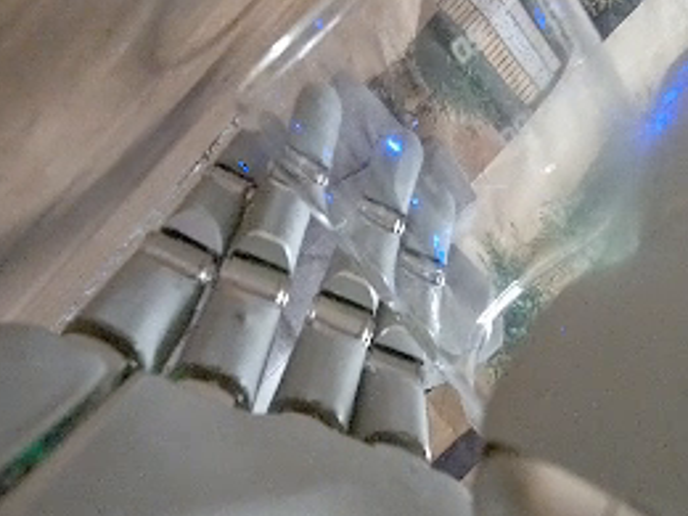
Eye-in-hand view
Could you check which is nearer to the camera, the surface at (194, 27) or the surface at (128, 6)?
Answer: The surface at (128, 6).
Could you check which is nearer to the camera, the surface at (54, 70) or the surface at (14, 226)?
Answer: The surface at (54, 70).
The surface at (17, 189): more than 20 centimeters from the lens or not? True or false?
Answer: False.
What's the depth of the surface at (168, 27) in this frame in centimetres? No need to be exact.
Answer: 12 centimeters.
